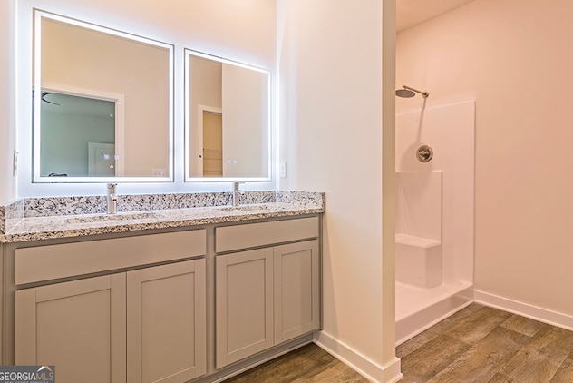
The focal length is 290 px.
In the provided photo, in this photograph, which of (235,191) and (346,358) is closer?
(346,358)

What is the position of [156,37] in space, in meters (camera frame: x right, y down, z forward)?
(-0.85, -1.01, 1.92)

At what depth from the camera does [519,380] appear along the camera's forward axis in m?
1.57

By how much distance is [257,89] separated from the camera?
2.40 m

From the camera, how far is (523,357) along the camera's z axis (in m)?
1.78

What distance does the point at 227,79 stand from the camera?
2233 mm

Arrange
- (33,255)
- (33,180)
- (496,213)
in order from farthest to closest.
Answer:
1. (496,213)
2. (33,180)
3. (33,255)

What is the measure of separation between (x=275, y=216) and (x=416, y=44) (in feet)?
8.44

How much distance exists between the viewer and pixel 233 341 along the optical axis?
158cm

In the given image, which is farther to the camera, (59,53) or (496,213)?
(496,213)

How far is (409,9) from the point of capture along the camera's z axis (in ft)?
9.04

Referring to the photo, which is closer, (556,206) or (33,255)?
(33,255)

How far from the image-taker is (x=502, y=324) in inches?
86.4

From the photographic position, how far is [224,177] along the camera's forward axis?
2238 mm

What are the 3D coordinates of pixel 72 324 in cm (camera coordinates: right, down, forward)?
(-86, 53, 117)

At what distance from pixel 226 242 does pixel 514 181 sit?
2.38 metres

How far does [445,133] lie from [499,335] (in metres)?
1.73

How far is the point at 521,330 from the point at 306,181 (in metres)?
1.88

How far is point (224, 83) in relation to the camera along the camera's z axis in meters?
2.22

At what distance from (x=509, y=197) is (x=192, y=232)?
2.53 metres

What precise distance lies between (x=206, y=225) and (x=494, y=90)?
8.59 feet

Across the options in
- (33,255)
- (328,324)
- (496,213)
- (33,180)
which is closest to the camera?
(33,255)

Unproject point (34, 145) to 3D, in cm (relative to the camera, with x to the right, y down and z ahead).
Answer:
(-134, -24, 156)
